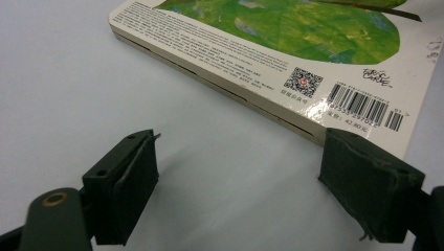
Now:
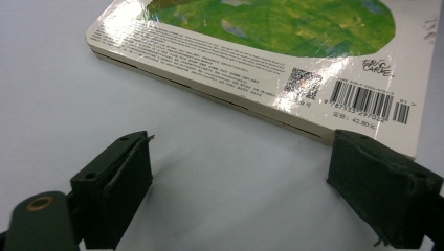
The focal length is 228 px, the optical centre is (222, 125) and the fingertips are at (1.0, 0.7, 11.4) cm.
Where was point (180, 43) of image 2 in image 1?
[193, 33]
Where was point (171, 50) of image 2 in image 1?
[184, 38]
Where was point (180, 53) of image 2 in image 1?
[192, 42]
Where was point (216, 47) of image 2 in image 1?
[226, 41]
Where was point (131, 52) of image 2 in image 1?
[147, 36]
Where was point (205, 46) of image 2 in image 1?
[216, 39]
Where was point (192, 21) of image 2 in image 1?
[208, 16]
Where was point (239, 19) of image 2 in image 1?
[252, 19]
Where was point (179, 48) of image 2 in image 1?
[192, 37]
